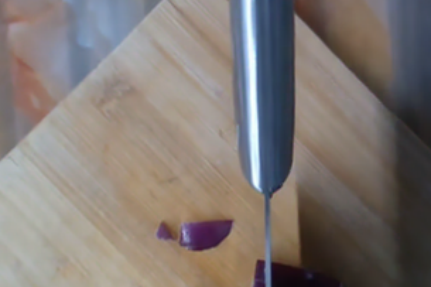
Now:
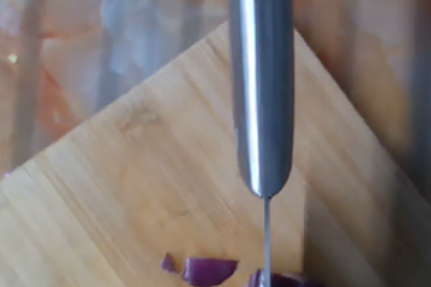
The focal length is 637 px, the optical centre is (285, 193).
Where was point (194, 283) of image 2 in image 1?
[192, 247]
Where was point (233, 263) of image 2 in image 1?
[229, 223]
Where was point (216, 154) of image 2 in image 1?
[195, 116]
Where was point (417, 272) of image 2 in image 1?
[413, 206]
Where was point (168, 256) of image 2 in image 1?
[163, 224]
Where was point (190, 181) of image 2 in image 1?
[173, 147]
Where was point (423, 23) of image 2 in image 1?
out of view
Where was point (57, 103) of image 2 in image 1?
[33, 87]
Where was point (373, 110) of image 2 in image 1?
[351, 47]
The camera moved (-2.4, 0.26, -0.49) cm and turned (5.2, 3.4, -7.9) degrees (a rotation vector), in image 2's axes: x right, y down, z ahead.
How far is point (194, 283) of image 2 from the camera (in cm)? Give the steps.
Match in image 1: (192, 247)
Lens distortion: small
Corrected for the turn = (192, 247) rotated by (-5.2, -3.4, 7.9) degrees = (141, 290)
Parallax in x = 141 - 194 = -53 px
Pixels from centre = 141 - 285 = -144 px
Depth = (focal length · move right - pixels from centre · move ahead) / parallax = (637 · (-2.4) - (-144) · (-0.49)) / (-53) = (-1528.8 - 70.56) / (-53) = -1599.36 / (-53) = 30.2 cm
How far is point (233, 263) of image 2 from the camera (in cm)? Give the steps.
Match in image 1: (229, 223)
Lens distortion: small
Corrected for the turn = (229, 223) rotated by (-5.2, -3.4, 7.9) degrees = (182, 271)
Parallax in x = 182 - 233 = -51 px
Pixels from centre = 182 - 285 = -103 px
Depth = (focal length · move right - pixels from centre · move ahead) / parallax = (637 · (-2.4) - (-103) · (-0.49)) / (-51) = (-1528.8 - 50.47) / (-51) = -1579.27 / (-51) = 31.0 cm
